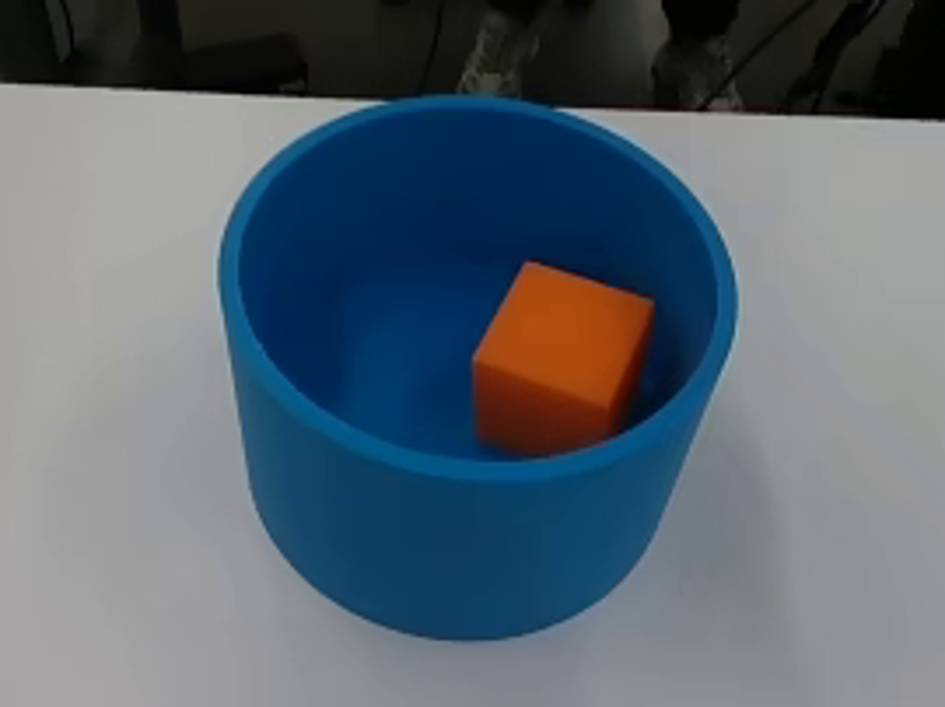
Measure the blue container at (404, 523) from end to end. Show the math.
Actual size ≈ 19.0 cm
Edges: (477, 99), (477, 638)
Size in the image = 638 − 99 = 539 px
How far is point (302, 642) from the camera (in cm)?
36.0
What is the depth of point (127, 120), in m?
0.524
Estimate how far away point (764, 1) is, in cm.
215.2
